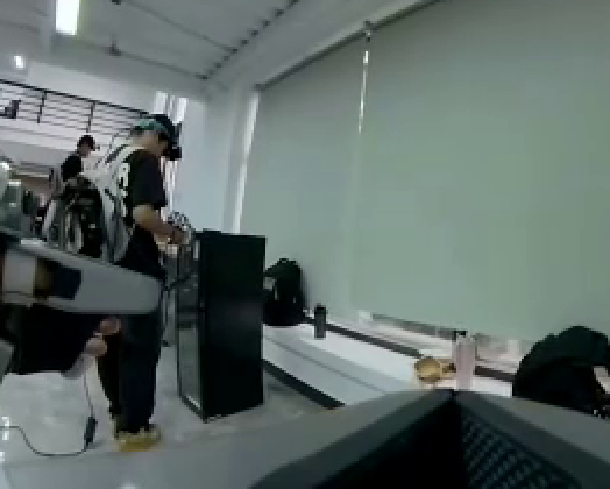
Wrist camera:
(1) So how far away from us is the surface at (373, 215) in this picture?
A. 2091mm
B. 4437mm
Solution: A
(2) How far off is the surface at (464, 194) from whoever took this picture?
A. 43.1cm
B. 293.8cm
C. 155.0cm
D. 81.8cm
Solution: C
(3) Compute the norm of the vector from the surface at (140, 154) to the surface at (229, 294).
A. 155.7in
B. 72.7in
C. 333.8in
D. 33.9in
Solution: D
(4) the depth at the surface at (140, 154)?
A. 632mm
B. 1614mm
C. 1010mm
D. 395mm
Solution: B
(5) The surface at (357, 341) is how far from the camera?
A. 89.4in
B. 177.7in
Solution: A
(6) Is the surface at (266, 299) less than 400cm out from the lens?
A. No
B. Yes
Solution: B
